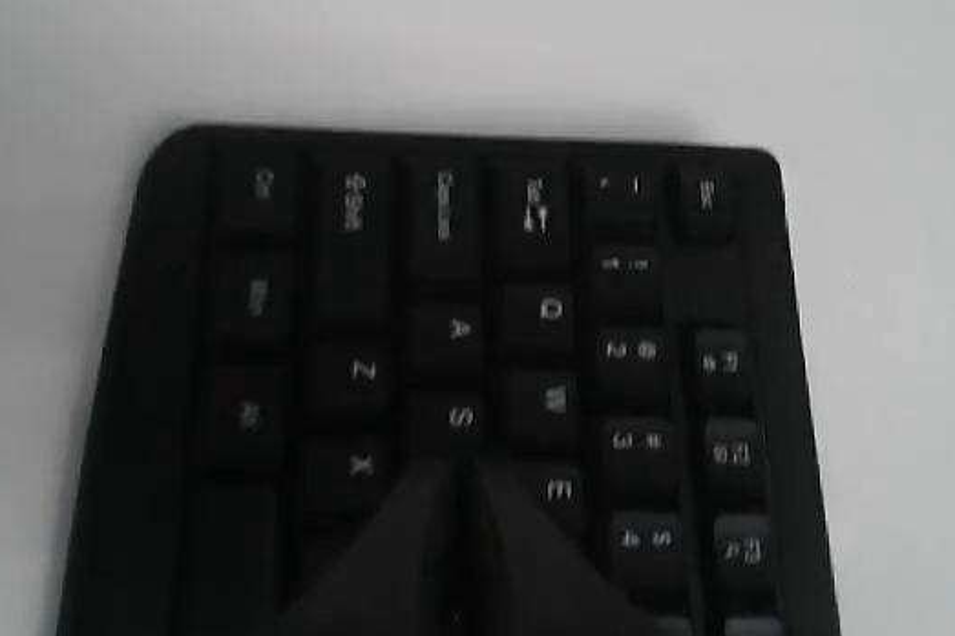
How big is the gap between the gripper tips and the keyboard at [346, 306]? Looks like 2.8 in.
